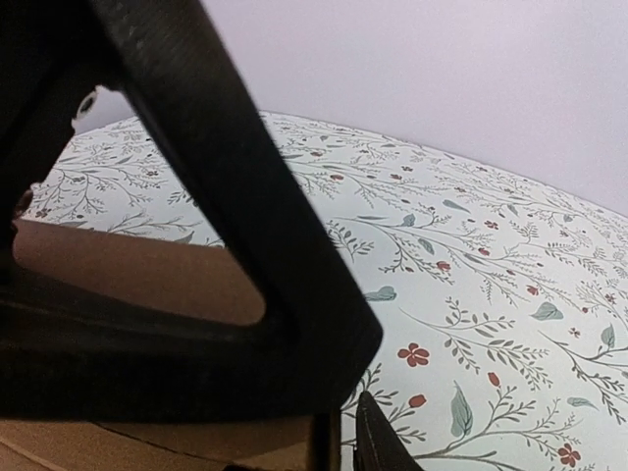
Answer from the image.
Give the depth of the surface at column 512, row 315 relative to the camera. Depth: 0.197 m.
How far away from the viewer does the surface at column 507, row 34 sit? I'd estimate 0.388 m.
What's the camera depth reading for the surface at column 336, row 151? I'd estimate 0.439 m.
how far away is the surface at column 269, row 87 from the camera in this shot Maybe 0.600 m.
How far is the surface at column 289, row 100 beyond the surface at column 465, row 85 as seen from the camera? I'd say 0.139 m.
Say the depth of the surface at column 543, row 304. Close to 0.208 m.
